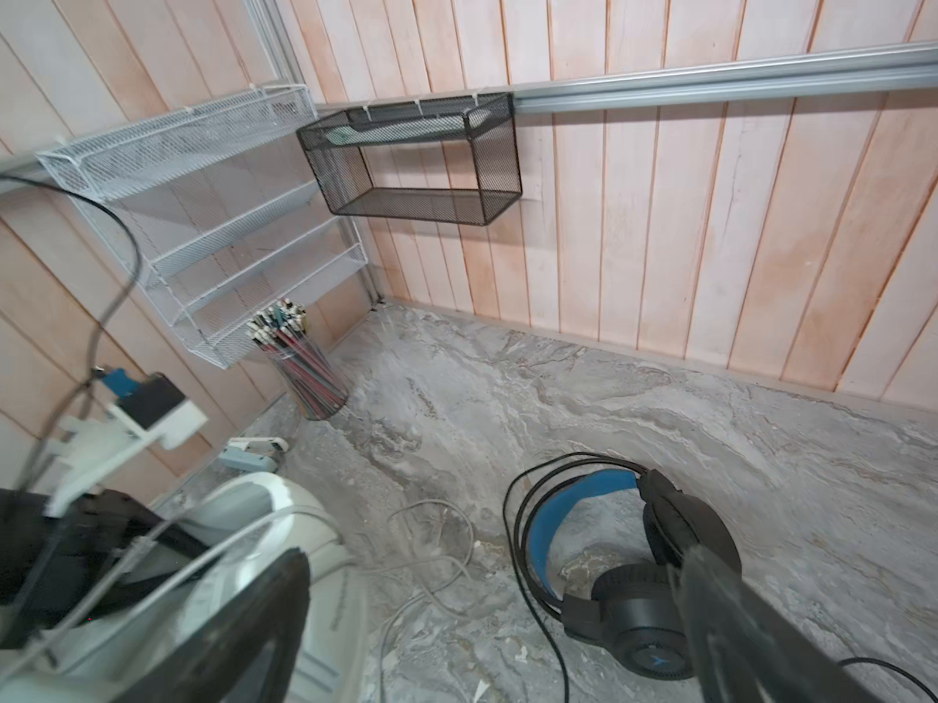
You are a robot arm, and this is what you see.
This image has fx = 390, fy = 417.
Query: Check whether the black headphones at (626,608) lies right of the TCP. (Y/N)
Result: Y
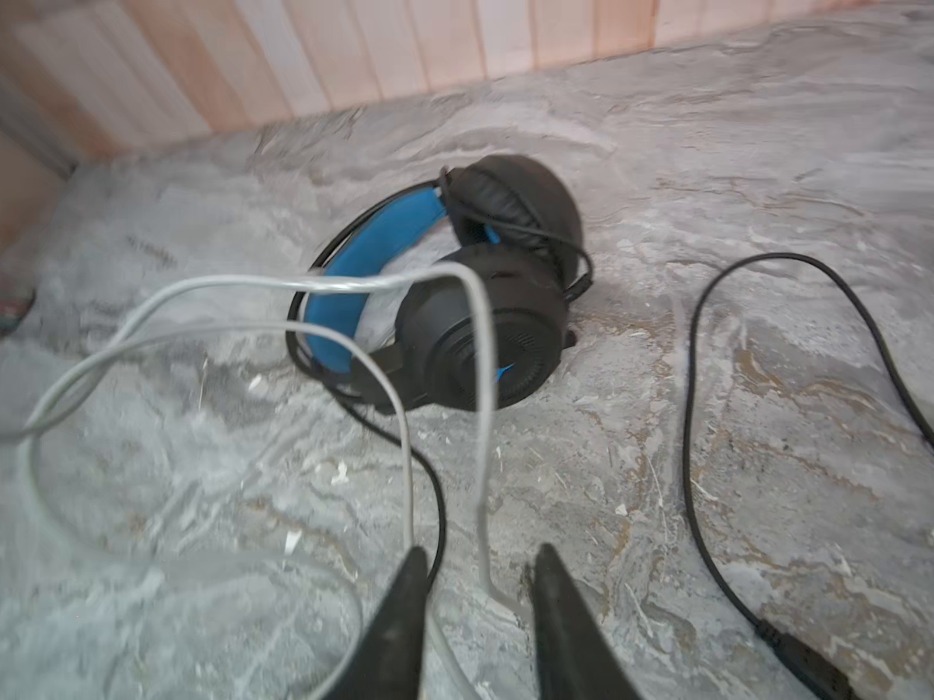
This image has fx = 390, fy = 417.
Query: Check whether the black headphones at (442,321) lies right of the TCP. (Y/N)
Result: N
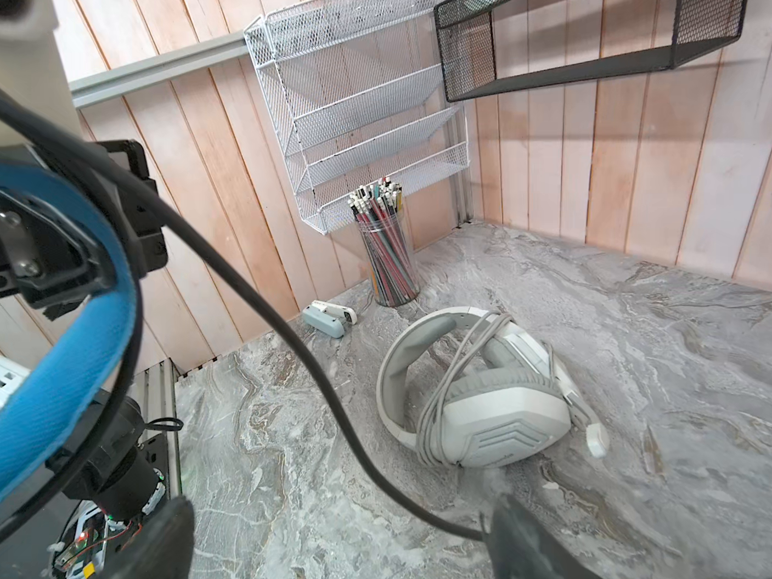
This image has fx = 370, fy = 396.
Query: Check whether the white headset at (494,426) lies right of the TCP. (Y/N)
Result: Y
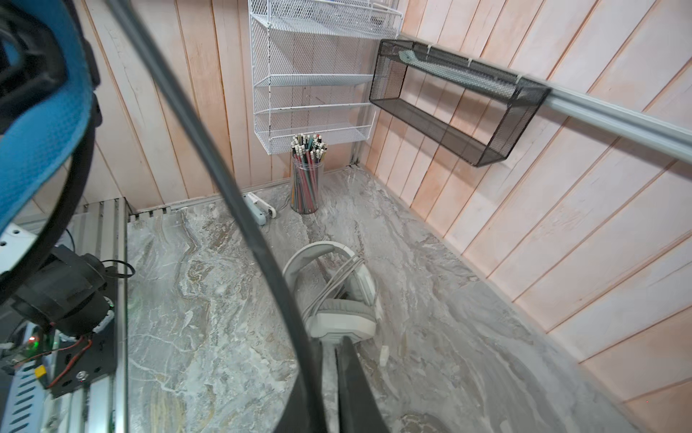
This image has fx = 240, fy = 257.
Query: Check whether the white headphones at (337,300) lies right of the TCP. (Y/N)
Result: Y
